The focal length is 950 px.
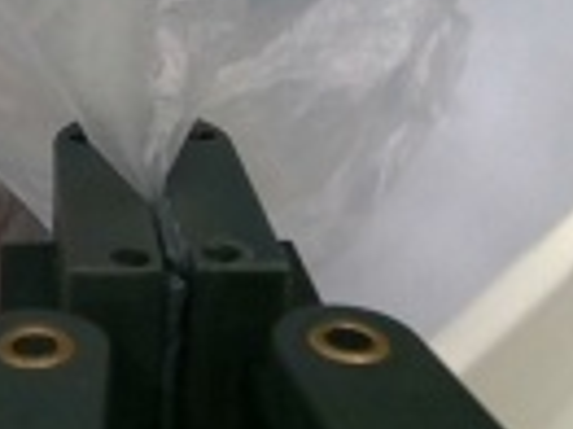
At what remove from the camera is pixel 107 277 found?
0.077 metres

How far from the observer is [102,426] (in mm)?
62

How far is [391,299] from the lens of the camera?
209 mm

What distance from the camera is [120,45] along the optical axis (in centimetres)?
10.3

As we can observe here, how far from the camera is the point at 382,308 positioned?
0.208 m

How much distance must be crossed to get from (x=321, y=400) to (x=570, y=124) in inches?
7.44

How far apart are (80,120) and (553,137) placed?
15.8cm

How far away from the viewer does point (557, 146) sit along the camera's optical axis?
9.37 inches

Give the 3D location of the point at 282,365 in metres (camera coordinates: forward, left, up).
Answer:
(0.072, 0.001, -0.011)

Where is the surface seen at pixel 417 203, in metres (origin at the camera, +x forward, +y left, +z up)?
(0.224, -0.028, 0.003)

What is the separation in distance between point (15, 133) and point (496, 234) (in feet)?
0.428

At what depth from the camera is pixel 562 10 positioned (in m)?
0.266

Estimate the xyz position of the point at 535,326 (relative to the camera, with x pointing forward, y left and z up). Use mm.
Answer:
(123, -28, -13)

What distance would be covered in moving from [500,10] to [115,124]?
0.185 metres

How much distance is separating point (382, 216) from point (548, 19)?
0.265 feet

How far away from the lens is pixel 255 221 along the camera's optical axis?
8.7 cm

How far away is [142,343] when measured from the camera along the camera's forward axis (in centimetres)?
7.9
